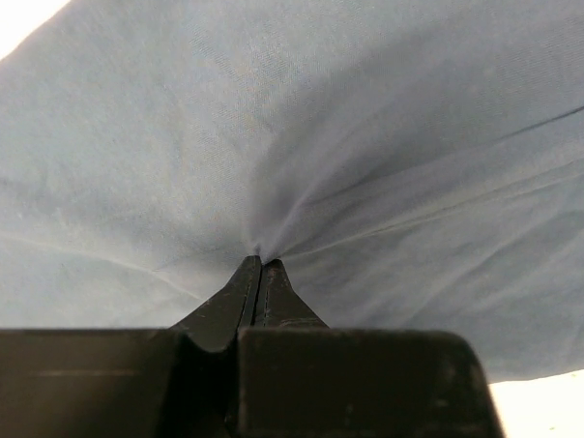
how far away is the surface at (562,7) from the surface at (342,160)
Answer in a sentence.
The segment joining the surface at (342,160) and the surface at (562,7) has a length of 0.082 m.
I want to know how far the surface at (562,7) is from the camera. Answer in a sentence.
The distance from the camera to the surface at (562,7) is 0.121 m.
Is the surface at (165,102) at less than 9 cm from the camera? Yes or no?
No.
